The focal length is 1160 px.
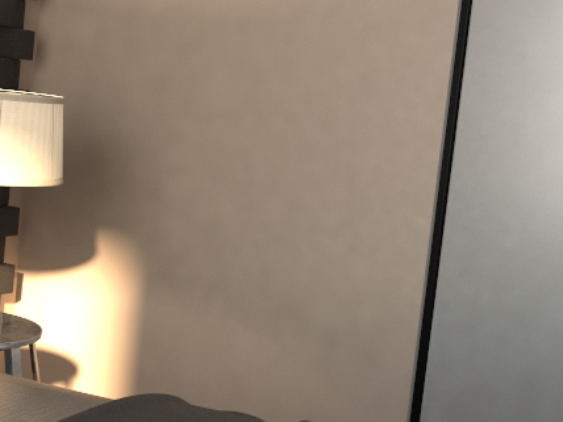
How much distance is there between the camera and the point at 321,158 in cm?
369

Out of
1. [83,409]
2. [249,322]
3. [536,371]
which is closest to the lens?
[83,409]

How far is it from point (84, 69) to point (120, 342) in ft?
3.13

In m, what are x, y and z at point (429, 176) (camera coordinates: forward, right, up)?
(3.56, 0.45, 0.10)

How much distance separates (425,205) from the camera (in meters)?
3.57

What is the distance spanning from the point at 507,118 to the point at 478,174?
188 millimetres

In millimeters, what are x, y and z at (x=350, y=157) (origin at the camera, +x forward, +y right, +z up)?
(3652, 217, 170)

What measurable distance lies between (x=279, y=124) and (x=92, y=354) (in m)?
1.06

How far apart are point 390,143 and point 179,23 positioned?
0.83 meters

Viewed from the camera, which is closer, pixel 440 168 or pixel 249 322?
pixel 440 168

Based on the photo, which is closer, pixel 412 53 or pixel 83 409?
pixel 83 409

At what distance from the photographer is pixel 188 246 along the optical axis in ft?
12.7

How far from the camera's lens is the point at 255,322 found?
3801mm

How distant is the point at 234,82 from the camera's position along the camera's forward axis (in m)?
3.78

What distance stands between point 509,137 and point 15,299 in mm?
1845

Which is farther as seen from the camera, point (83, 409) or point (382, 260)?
point (382, 260)

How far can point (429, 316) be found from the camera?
3.63 metres

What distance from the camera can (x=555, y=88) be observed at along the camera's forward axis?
3461 mm

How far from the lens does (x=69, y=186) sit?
4036mm

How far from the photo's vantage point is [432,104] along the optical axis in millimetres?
3548

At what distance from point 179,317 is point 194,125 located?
650 millimetres

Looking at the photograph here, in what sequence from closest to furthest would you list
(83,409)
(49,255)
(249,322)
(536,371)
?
1. (83,409)
2. (536,371)
3. (249,322)
4. (49,255)

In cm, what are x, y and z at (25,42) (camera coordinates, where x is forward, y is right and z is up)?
(383, -85, 56)
